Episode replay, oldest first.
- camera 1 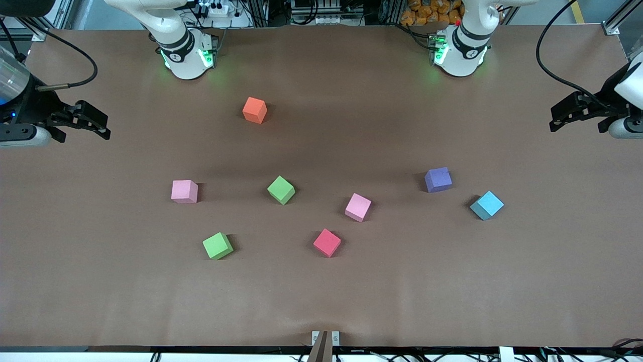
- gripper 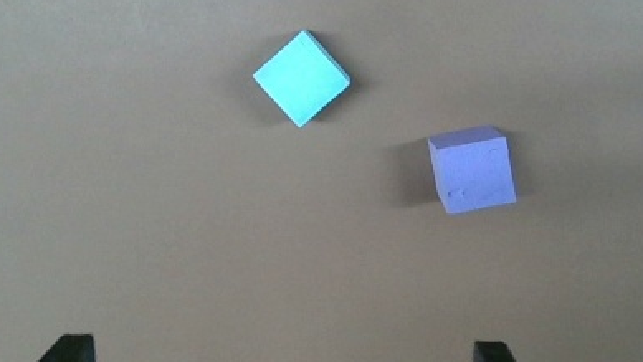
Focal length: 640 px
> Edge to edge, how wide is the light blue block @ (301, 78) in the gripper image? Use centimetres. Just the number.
6.4
